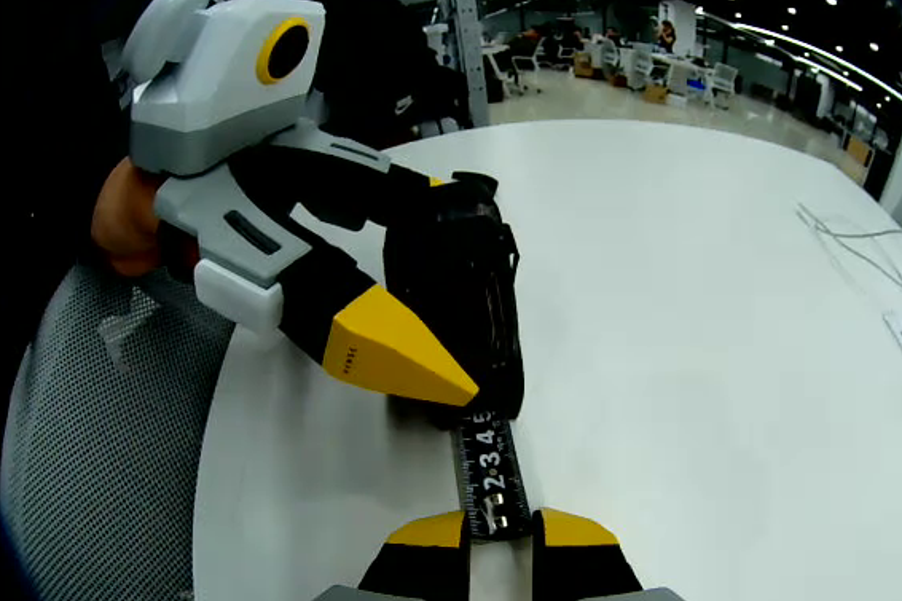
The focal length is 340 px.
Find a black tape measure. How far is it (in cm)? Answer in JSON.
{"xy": [493, 494], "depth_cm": 11.0}
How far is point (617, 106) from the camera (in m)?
2.575
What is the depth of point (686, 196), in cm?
24.1
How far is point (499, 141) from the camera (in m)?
0.353
